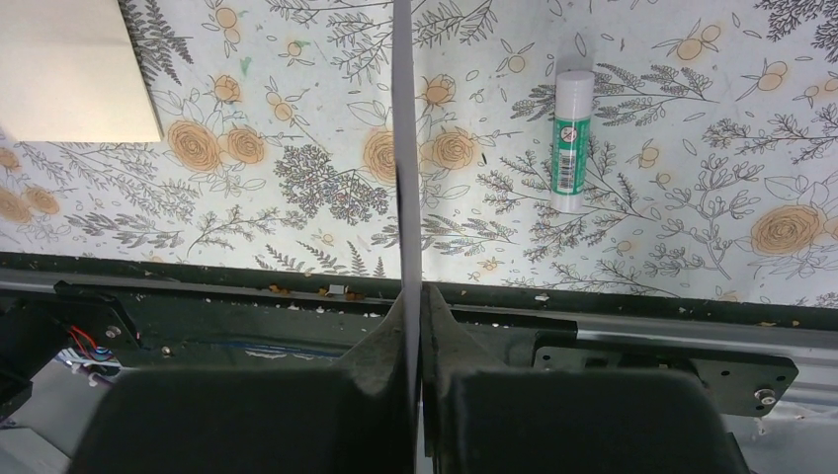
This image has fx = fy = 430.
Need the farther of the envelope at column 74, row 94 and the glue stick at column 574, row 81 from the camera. envelope
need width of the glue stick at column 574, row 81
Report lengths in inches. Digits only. 0.7
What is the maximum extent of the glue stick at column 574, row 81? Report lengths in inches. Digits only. 3.3
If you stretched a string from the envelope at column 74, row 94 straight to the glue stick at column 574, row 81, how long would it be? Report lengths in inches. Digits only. 12.9
